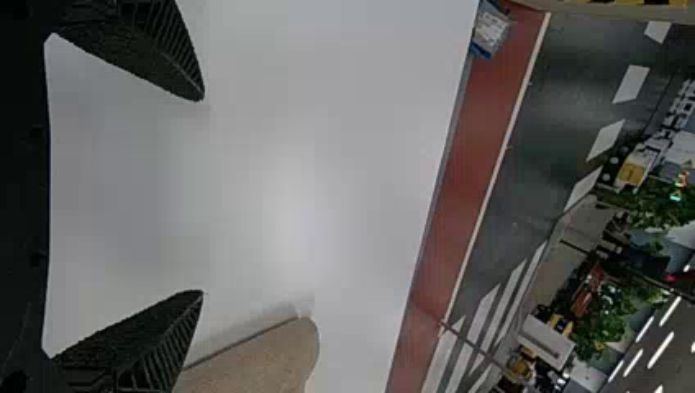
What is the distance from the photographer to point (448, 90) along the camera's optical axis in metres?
0.41

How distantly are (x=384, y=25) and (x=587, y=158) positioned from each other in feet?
21.19

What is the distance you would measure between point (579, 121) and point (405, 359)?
348.8 cm

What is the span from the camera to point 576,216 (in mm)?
6746

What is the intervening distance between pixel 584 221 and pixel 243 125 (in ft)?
28.79

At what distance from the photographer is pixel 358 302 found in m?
0.47

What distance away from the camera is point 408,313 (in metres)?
2.89

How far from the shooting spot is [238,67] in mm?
228

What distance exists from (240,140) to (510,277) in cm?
538.9

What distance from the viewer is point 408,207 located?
18.06 inches

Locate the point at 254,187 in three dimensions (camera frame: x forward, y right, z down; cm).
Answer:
(27.5, -7.2, -0.6)

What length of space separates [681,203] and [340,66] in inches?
387.28

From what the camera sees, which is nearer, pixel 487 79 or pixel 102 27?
pixel 102 27

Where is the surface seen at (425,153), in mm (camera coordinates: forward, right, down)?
(435, 95, -52)

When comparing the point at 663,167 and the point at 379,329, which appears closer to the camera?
the point at 379,329

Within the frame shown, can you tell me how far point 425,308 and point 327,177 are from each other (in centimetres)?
303.4

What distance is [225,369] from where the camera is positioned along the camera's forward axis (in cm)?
30.1

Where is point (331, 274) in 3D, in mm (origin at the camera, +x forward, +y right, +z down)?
(398, -18, 89)

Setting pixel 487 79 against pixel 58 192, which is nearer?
pixel 58 192

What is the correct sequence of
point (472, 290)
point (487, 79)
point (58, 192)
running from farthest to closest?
point (472, 290) > point (487, 79) > point (58, 192)

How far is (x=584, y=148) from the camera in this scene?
16.885 feet

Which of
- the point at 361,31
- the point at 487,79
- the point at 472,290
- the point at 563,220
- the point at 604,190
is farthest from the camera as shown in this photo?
the point at 604,190

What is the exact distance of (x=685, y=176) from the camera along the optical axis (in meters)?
9.33
